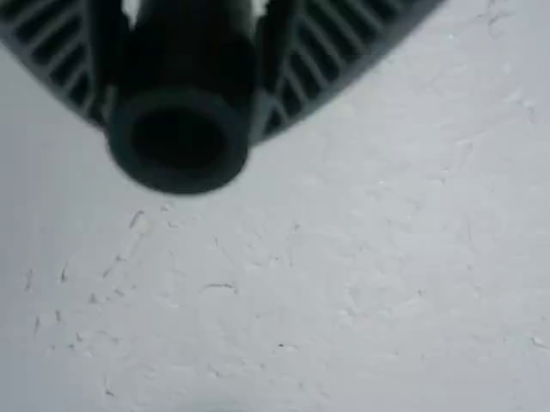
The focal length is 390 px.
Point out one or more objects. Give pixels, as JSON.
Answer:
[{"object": "held sleeve", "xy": [179, 142]}]

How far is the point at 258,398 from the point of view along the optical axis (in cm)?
20.1

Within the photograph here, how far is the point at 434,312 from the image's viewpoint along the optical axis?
19.9 cm
